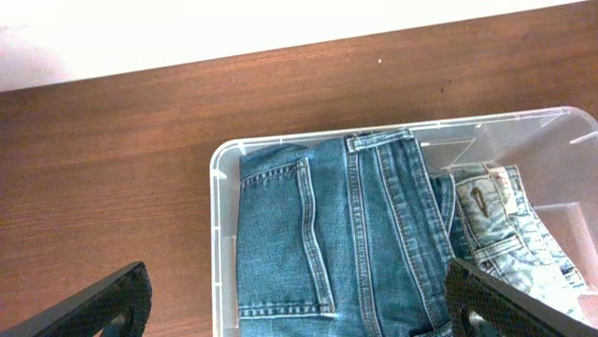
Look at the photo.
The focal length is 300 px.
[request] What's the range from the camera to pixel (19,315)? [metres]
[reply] 0.404 metres
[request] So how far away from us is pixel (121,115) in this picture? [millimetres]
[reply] 482 millimetres
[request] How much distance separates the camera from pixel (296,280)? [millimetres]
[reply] 280 millimetres
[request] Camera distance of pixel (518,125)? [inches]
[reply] 12.7 inches
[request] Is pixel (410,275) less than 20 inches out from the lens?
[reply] yes
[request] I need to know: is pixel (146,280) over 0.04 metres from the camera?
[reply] yes
